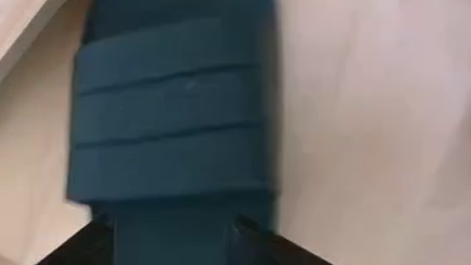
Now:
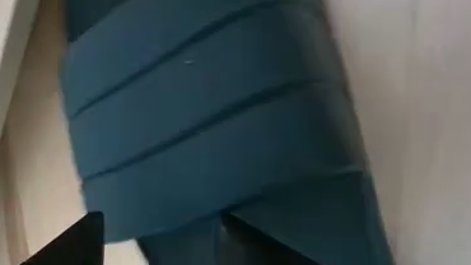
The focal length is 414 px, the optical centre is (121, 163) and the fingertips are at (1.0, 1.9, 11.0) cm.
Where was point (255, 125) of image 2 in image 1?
[215, 144]
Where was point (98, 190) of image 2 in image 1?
[83, 158]
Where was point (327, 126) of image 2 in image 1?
[259, 156]
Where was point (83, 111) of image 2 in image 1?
[86, 95]
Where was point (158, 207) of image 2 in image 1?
[125, 183]
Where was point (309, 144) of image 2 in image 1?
[245, 165]
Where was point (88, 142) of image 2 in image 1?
[85, 118]
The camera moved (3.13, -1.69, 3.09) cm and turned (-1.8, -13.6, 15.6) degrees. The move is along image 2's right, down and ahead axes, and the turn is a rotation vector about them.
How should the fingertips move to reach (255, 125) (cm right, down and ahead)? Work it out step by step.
Same point in image 1: (215, 144)
Lens distortion: small
Without the rotation = (215, 144) rotated by (1.8, 13.6, -15.6) degrees = (314, 88)
Disparity in x = 314 - 255 = 59 px
Pixels from centre = 314 - 121 = 193 px
Depth = (focal length * move right - pixels from centre * move ahead) / disparity = (414 * 3.13 - 193 * 3.09) / 59 = (1295.82 - 596.37) / 59 = 699.45 / 59 = 11.9 cm
Right of the camera = (x - centre x) * depth / focal length = (255 - 121) * 11.9 / 414 = 3.9 cm
Down from the camera = (y - centre y) * depth / focal length = (125 - 163) * 11.9 / 414 = -1.1 cm
Offset = (right, down, depth) - fingertips = (3.9, -1.1, 11.9) - (1.0, 1.9, 11.0) = (2.9, -3.0, 0.9) cm
Between the fingers? no
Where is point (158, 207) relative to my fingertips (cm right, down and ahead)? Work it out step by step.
Same point in image 1: (125, 183)
Lens distortion: small
Without the rotation = (125, 183) rotated by (1.8, 13.6, -15.6) degrees = (228, 155)
Disparity in x = 228 - 158 = 70 px
Pixels from centre = 228 - 121 = 107 px
Depth = (focal length * move right - pixels from centre * move ahead) / disparity = (414 * 3.13 - 107 * 3.09) / 70 = (1295.82 - 330.63) / 70 = 965.19 / 70 = 13.8 cm
Right of the camera = (x - centre x) * depth / focal length = (158 - 121) * 13.8 / 414 = 1.2 cm
Down from the camera = (y - centre y) * depth / focal length = (207 - 163) * 13.8 / 414 = 1.5 cm
Offset = (right, down, depth) - fingertips = (1.2, 1.5, 13.8) - (1.0, 1.9, 11.0) = (0.2, -0.4, 2.8) cm
Between the fingers? no
